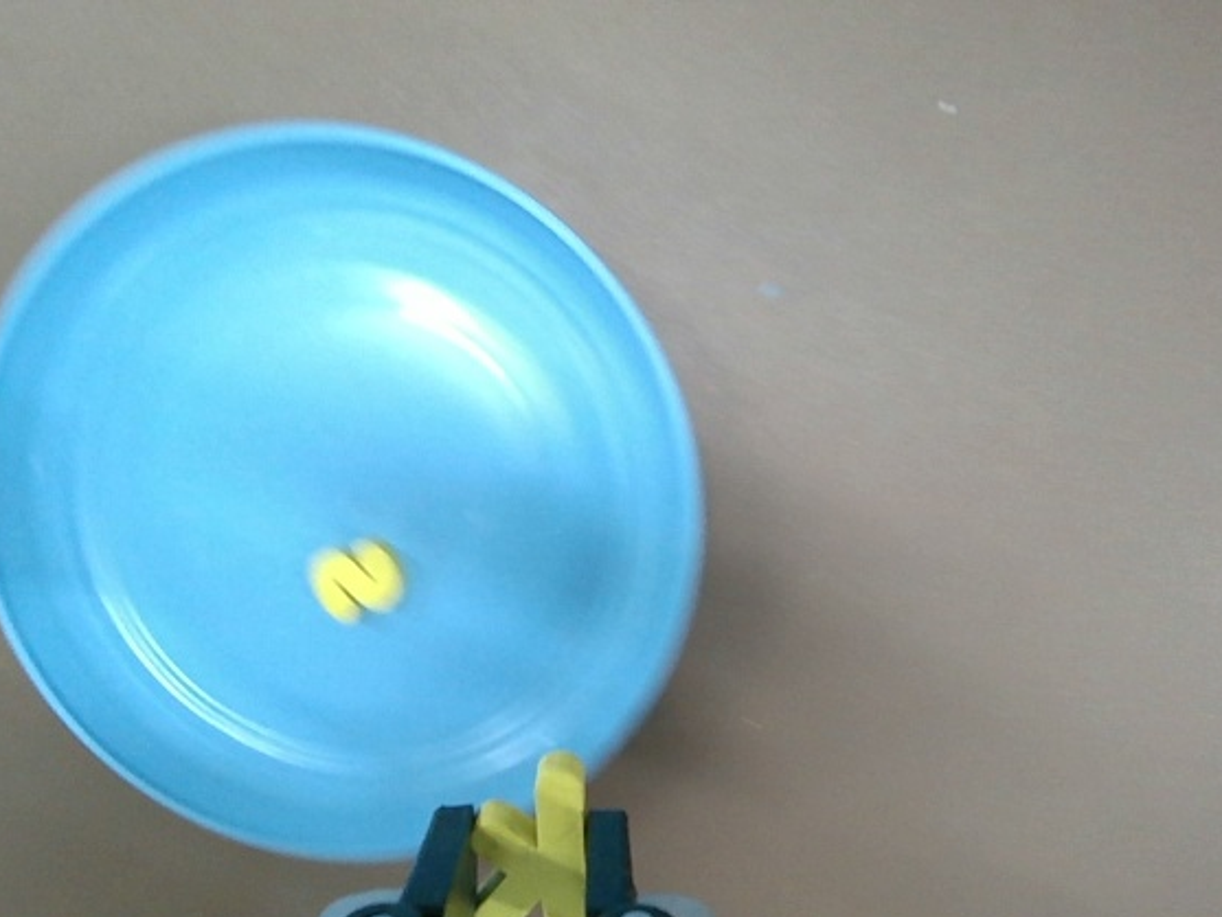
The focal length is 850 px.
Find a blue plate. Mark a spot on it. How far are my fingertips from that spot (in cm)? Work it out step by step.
Where the fingertips would meet: at (528, 857), depth ≈ 16.4 cm
Blue plate: at (334, 483), depth ≈ 24.1 cm
Forward = object depth - fingertip depth = 24.1 - 16.4 = 7.7 cm
Right of the fingertips ≈ -6.0 cm
Down from the fingertips ≈ -7.7 cm
Distance = sqrt(forward^2 + right^2 + down^2) = sqrt(7.7^2 + (-6.0)^2 + (-7.7)^2) = 12.4 cm
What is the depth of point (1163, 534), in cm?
24.1
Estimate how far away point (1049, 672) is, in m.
0.251
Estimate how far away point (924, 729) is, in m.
0.256
